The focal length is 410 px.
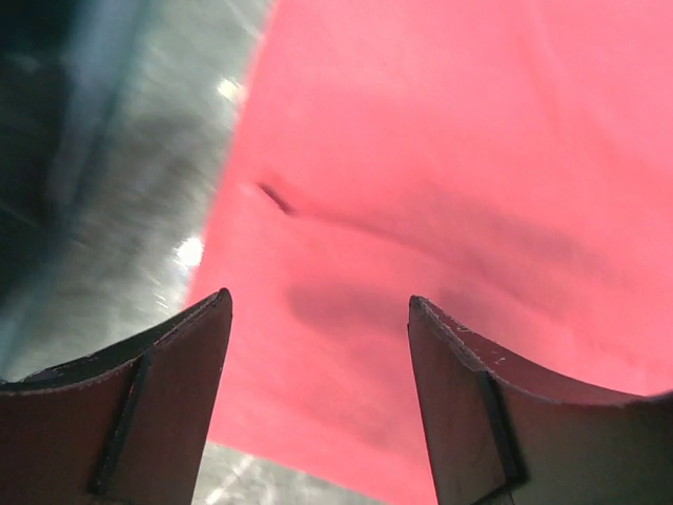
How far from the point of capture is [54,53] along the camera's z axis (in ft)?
0.65

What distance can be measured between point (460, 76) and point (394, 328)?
127 mm

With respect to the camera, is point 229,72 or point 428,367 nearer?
point 428,367

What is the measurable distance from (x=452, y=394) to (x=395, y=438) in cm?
15.1

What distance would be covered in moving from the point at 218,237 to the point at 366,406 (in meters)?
0.12

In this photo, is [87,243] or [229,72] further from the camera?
[87,243]

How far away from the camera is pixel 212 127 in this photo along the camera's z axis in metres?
0.20

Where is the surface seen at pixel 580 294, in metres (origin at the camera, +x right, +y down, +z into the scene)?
(0.125, 0.020, 0.207)

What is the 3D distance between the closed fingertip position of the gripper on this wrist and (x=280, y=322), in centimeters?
7.5

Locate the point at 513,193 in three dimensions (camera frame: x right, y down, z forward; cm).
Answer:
(8.7, -3.0, 19.9)

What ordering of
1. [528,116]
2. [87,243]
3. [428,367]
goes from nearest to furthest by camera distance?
[428,367] < [528,116] < [87,243]

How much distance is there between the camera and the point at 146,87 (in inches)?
7.84

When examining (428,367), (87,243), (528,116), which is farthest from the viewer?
(87,243)

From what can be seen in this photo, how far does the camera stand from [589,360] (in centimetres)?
21.3

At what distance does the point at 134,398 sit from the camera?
3.13 inches

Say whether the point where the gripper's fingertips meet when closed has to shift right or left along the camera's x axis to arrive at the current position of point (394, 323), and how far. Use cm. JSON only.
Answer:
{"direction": "right", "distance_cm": 3.7}

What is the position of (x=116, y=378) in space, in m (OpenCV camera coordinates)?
(-0.040, 0.023, 0.075)

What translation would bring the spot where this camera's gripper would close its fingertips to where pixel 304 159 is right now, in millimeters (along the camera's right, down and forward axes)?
(-9, -65, 52)

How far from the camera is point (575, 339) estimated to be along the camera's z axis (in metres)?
0.21

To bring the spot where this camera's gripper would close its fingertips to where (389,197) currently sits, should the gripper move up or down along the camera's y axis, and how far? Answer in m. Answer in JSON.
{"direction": "up", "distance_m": 0.046}

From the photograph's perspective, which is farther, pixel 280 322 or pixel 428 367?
pixel 280 322

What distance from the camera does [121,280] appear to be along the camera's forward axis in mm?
219

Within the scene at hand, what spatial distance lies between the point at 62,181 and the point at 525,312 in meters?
0.25

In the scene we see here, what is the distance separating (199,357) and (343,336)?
111 mm

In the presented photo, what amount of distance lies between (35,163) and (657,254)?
315 mm

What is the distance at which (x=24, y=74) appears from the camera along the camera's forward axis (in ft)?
0.66

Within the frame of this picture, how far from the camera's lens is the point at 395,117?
0.641 feet
